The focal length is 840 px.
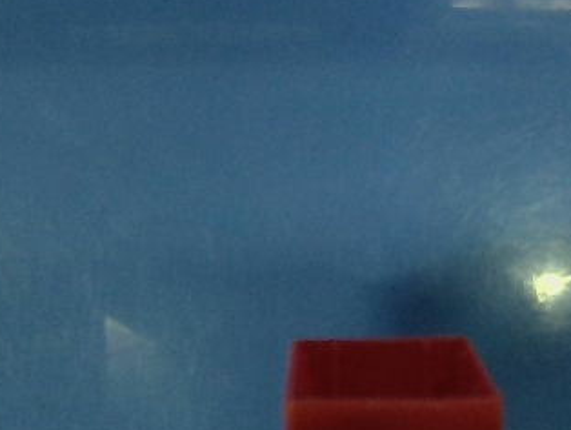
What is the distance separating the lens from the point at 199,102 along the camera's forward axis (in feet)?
0.53

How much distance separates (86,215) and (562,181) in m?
0.10

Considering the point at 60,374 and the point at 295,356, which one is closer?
the point at 295,356

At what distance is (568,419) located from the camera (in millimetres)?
175

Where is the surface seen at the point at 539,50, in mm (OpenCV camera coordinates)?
(50, -33, 164)

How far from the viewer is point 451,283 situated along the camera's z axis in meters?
0.17

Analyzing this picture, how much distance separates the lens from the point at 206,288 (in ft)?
0.55

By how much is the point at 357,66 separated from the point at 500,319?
0.06m

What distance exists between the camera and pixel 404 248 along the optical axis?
0.552ft

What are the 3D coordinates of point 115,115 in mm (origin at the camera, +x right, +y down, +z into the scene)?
(-33, -19, 164)

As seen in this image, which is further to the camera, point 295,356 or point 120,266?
point 120,266

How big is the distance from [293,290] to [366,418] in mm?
46

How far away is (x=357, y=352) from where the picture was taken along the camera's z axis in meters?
0.15

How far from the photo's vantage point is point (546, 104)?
0.17m

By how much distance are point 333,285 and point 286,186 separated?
0.072ft

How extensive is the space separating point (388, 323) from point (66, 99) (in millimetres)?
77

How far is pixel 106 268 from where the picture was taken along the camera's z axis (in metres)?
0.17

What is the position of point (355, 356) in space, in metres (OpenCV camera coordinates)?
(0.013, 0.025, 0.150)

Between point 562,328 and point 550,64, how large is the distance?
0.05 m

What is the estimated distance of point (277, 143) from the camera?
0.16 metres
